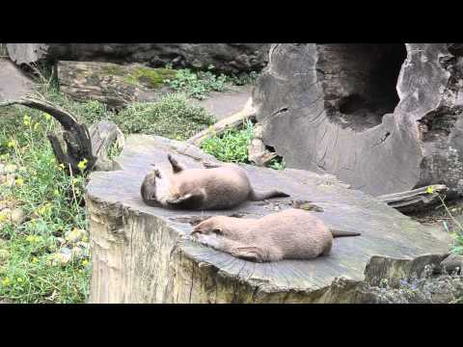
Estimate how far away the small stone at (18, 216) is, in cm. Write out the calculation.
Opposite edges: (17, 208), (17, 224)
True size ~ 15.3 cm
Size in the image = 224 - 208 = 16 px
Focal length ~ 640 px
Depth = focal length * true size / size in the image = 640 * 15.3 / 16 = 612.0 cm
